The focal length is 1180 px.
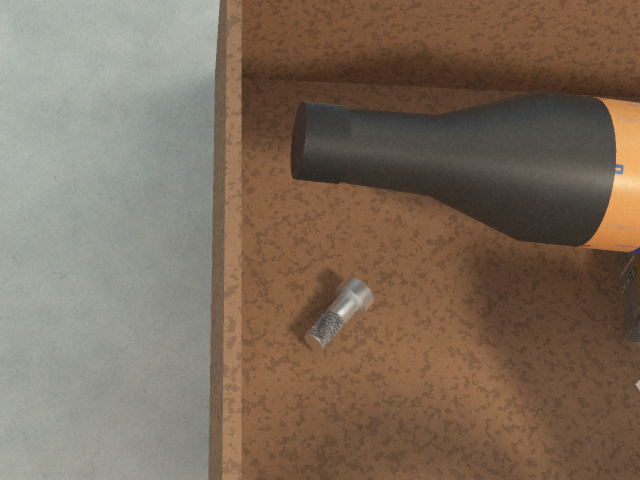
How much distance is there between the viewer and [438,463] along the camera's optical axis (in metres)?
0.471

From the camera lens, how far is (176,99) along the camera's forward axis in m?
0.556

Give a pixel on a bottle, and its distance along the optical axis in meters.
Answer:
(493, 162), 0.443 meters

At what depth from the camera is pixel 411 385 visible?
1.600ft

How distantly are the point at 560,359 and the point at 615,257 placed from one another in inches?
2.43

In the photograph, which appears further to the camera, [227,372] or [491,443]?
[491,443]

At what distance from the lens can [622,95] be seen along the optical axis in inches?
23.04

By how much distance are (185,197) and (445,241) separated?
117mm

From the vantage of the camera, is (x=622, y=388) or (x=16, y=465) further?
(x=622, y=388)

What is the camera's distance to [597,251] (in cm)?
53.5

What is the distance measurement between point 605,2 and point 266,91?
0.526 ft

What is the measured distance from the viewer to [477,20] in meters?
0.536

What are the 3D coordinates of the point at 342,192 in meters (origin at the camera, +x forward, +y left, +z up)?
(0.535, -0.010, 0.021)

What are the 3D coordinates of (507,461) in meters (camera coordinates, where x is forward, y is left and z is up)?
(0.475, -0.075, -0.089)

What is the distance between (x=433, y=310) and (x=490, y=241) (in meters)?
0.046

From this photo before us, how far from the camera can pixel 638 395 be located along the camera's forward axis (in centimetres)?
49.8

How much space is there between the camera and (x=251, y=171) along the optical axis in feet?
1.757

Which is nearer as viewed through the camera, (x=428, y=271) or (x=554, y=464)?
(x=554, y=464)
